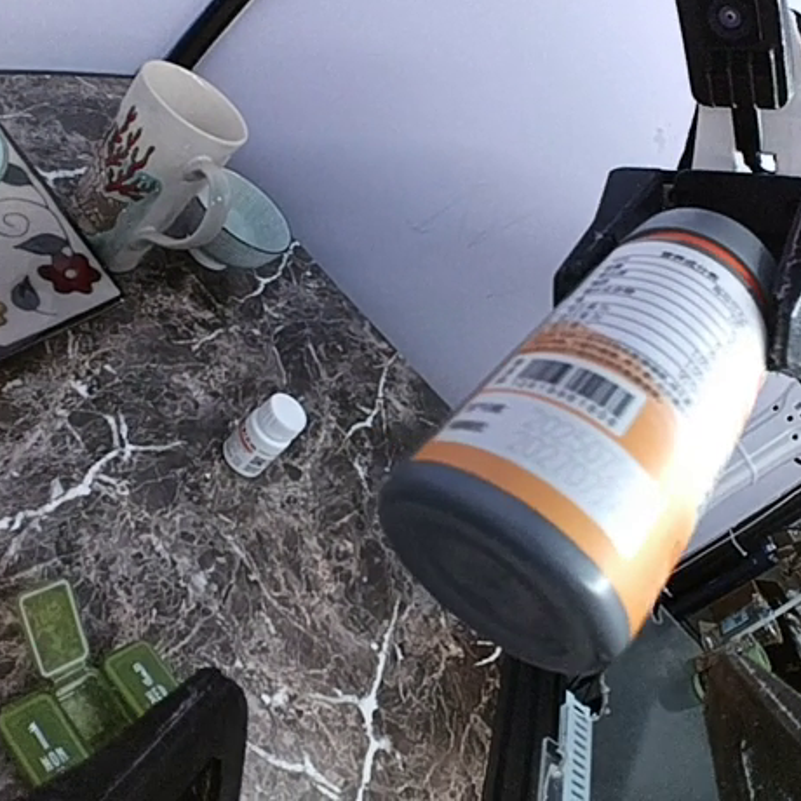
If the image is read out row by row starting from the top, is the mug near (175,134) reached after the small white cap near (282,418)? no
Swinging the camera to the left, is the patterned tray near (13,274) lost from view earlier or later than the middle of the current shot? later
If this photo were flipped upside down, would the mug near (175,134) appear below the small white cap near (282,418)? yes
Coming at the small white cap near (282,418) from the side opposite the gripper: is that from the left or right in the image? left
